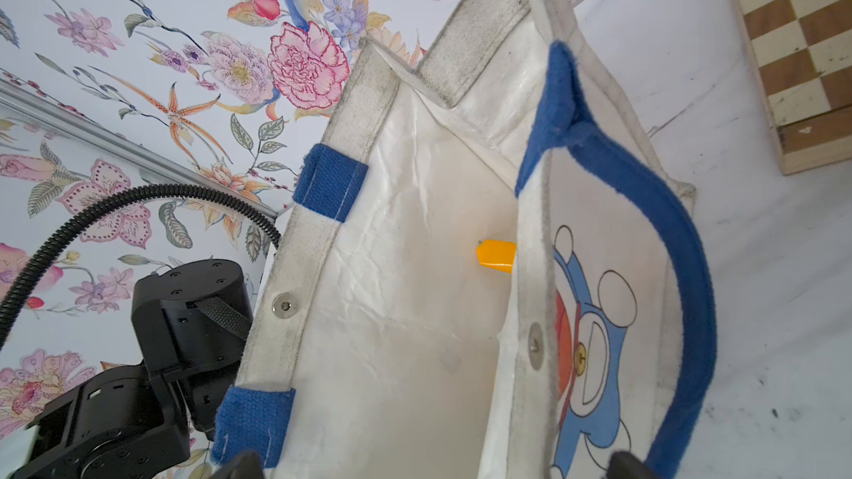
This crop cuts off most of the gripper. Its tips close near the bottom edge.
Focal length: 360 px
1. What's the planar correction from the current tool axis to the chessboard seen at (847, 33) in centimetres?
Adjust 26.7cm right and 11.5cm up.
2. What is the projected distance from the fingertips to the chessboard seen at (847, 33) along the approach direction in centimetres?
20.9cm in the pointing direction.
